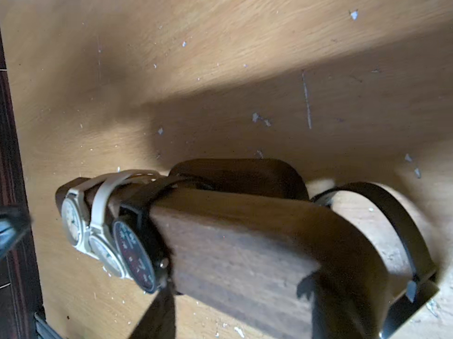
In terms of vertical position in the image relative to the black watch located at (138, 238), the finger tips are further down.
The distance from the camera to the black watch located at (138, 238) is 14 centimeters.
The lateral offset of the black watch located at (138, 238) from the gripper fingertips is 4 centimeters to the left.
